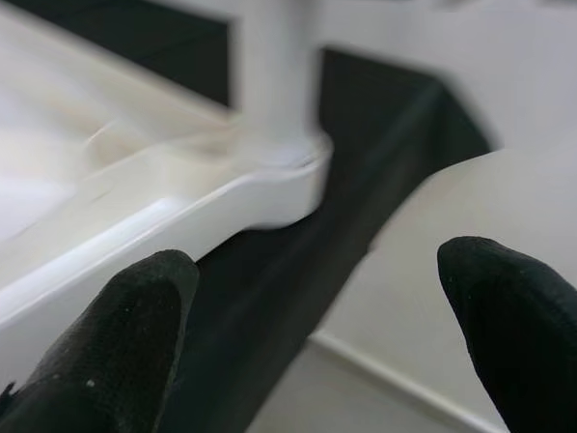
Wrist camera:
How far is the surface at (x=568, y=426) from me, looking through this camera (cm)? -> 6.1
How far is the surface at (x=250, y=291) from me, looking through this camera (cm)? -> 20.1
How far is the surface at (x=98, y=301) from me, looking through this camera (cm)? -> 7.2
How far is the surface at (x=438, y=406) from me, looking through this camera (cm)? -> 86.3
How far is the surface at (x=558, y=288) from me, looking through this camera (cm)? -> 6.8
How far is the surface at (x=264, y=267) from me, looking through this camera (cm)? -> 21.4
